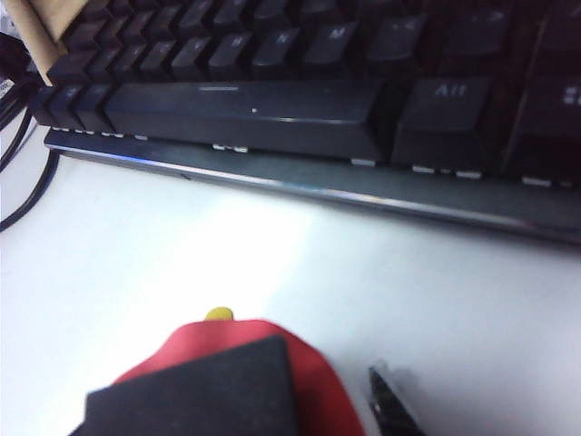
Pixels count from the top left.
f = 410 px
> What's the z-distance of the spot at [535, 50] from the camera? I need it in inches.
Roughly 3.6 inches from the viewpoint.
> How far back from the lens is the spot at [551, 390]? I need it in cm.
It's about 8.8 centimetres away.
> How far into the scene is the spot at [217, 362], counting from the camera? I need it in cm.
6.5 centimetres.
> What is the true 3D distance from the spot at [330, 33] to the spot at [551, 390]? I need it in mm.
Around 101 millimetres, point to point.
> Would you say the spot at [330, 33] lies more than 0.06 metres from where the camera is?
yes
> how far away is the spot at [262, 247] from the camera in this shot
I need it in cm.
I'd estimate 13.7 centimetres.
